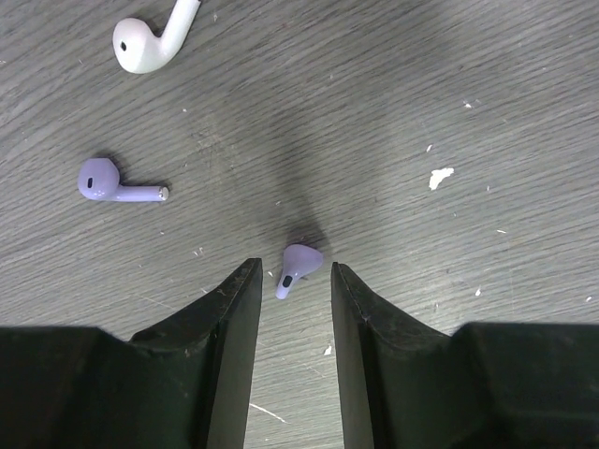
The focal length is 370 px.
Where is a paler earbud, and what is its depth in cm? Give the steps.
Pixel: (142, 51)
Opposite edges: (115, 53), (190, 26)
Span in the image = sqrt((190 - 115)^2 + (53 - 26)^2) = 80 px
True span: about 2.5 cm
Distance from the camera = focal length * true span / span in the image = 370 * 2.5 / 80 = 11.6 cm
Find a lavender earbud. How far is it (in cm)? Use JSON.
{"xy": [302, 261], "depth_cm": 15.1}
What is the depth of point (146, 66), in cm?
11.6
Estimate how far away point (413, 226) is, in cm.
15.0
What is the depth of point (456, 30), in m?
0.113
